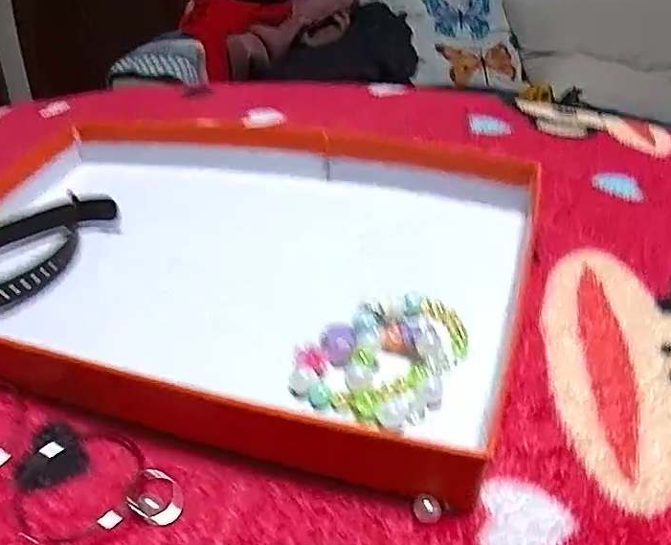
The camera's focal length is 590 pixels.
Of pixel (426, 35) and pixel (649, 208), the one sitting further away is pixel (426, 35).
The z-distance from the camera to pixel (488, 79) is 1.55 m.
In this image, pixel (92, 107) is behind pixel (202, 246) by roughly 0.24 m.
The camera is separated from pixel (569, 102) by 1.41 m.
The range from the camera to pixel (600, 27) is 1.52 m.
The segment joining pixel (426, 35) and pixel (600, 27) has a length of 0.52 m.
